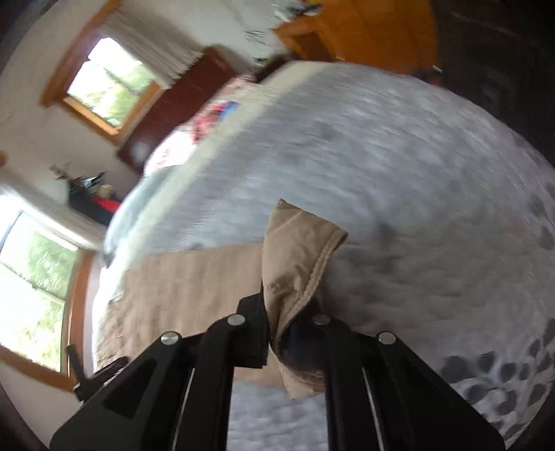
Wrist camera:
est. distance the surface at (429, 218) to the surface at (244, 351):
7.4 in
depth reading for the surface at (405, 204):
7.2 in
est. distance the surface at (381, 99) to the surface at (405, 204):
7.5 in
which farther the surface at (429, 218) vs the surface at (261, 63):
the surface at (261, 63)
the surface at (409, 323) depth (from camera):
5.5 in
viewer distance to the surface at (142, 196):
35.8 in
